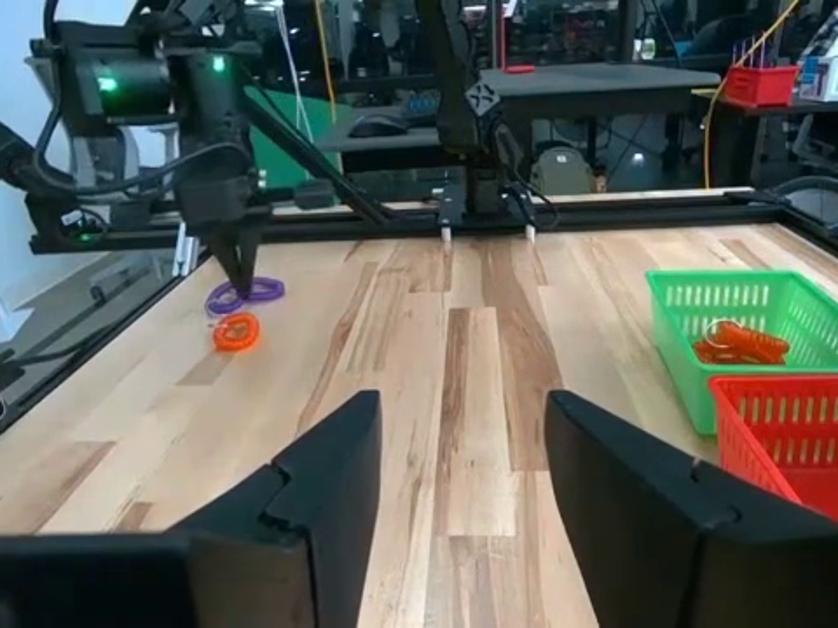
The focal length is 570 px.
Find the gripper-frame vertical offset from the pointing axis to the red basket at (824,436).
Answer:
Move 4.6 in down.
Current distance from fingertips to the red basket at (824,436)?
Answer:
Distance is 11.8 in.
